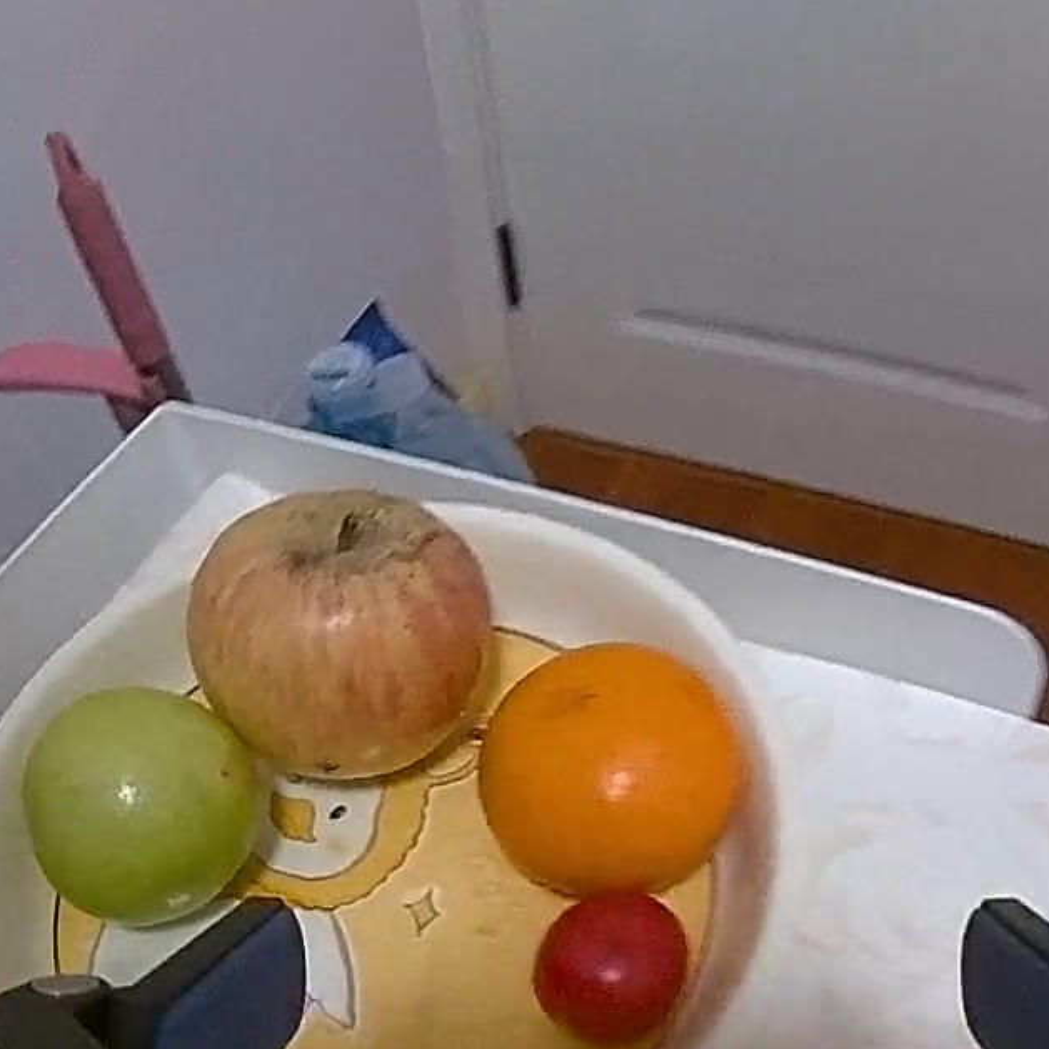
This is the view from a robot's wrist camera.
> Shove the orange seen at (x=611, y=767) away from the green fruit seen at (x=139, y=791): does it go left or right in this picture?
right
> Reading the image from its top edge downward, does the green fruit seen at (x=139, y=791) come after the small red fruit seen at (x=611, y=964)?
no
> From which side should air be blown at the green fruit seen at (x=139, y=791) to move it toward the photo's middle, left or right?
left
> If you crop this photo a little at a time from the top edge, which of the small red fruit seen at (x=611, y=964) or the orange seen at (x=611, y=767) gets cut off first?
the orange
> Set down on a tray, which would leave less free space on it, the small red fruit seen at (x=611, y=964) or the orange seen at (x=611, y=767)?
the orange
